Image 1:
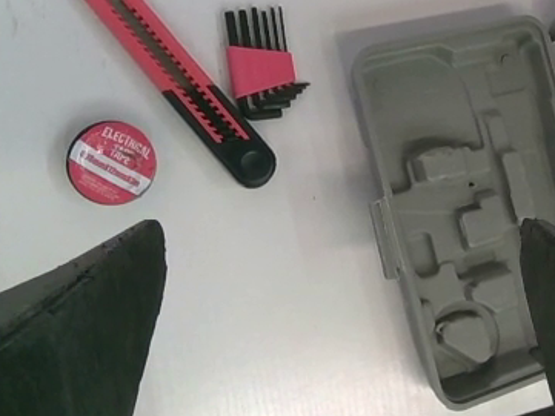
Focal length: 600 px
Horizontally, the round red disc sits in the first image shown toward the left.
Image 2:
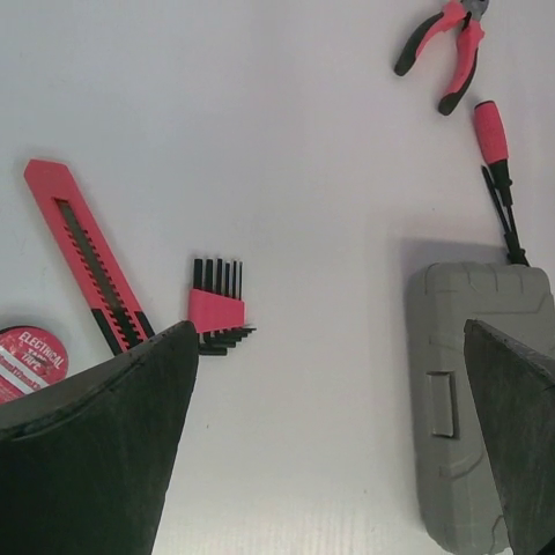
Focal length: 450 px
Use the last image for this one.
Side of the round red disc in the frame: left.
